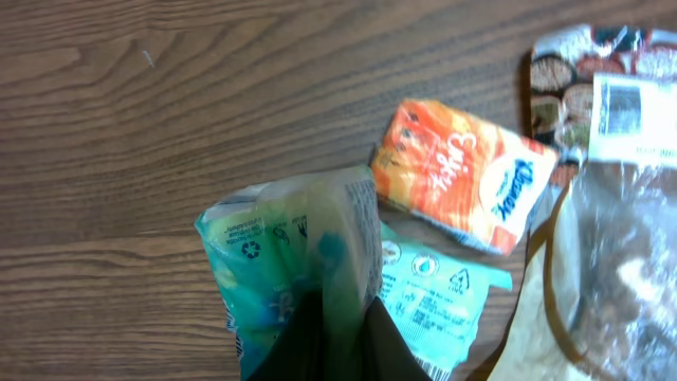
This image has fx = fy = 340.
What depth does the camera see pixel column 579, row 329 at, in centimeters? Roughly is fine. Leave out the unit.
15
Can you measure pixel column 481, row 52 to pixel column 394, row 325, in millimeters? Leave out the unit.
166
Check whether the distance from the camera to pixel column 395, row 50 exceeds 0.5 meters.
No.
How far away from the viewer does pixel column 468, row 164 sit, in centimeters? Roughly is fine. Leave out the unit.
16
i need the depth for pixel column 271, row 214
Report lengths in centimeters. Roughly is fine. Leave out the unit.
9
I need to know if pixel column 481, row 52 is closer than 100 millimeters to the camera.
No.
